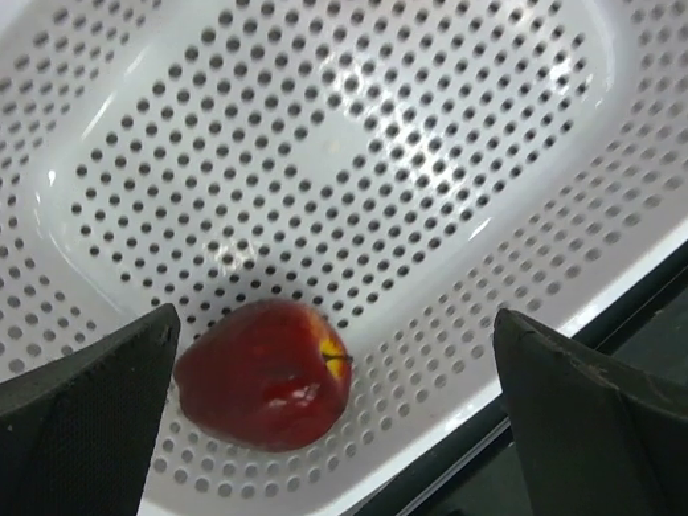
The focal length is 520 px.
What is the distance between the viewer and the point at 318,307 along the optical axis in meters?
0.304

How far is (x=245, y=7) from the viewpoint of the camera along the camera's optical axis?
0.246m

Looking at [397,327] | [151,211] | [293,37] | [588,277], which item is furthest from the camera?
[397,327]

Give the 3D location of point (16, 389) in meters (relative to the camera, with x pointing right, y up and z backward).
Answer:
(-0.055, -0.022, -0.088)

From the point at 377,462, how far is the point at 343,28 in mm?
211

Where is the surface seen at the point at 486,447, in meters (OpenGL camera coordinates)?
(0.099, -0.132, -0.361)

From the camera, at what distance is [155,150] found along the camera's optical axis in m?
0.267

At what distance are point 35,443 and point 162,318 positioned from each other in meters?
0.059

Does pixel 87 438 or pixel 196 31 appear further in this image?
pixel 196 31

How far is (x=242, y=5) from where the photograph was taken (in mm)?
250

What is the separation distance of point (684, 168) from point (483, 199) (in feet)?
0.324

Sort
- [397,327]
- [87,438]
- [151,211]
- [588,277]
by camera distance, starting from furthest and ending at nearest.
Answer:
[397,327]
[151,211]
[588,277]
[87,438]

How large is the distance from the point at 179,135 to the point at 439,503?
0.981ft

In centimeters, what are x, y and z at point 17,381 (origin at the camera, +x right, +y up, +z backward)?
(-5.8, -2.2, -9.3)

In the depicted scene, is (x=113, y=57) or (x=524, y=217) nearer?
(x=113, y=57)

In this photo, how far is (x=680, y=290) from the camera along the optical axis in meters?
0.323

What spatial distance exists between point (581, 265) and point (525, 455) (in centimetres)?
13.8

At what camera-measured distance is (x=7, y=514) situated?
0.241 feet

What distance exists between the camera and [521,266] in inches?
10.39

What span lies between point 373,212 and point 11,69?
0.572 feet

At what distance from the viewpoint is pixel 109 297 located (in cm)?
29.1

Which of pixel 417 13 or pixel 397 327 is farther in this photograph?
pixel 397 327

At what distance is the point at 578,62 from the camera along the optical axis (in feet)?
0.882
